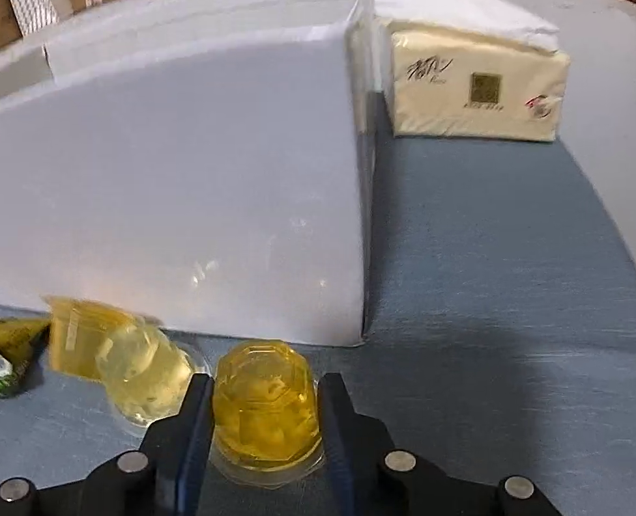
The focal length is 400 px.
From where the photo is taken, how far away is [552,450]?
119 millimetres

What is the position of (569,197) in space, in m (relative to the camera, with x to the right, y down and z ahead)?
(0.168, -0.042, 0.226)

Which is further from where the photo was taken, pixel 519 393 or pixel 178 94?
pixel 519 393

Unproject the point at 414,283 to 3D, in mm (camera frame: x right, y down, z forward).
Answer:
(45, 11, 182)

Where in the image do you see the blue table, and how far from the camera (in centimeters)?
(498, 354), 15.2 centimeters

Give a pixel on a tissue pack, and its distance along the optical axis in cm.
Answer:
[476,94], 25.2 cm

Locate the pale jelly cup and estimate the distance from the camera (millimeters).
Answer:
(143, 374), 127 millimeters

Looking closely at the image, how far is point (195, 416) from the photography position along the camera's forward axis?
8.9 cm

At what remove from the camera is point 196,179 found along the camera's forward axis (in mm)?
107

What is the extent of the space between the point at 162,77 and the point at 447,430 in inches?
5.64

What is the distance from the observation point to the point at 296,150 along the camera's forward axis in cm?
9.7

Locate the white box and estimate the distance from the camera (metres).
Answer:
(140, 185), 0.109 metres

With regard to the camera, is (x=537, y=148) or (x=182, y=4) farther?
(x=537, y=148)

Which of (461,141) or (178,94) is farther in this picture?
(461,141)

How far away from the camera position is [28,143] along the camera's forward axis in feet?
0.326

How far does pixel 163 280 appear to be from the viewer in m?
0.141

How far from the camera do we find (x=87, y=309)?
0.459ft

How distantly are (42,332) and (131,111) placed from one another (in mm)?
142

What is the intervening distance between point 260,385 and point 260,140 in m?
0.066

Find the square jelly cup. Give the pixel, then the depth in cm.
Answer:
(78, 338), 13.9 cm

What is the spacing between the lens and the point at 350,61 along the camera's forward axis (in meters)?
0.081

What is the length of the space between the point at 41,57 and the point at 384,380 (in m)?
0.377
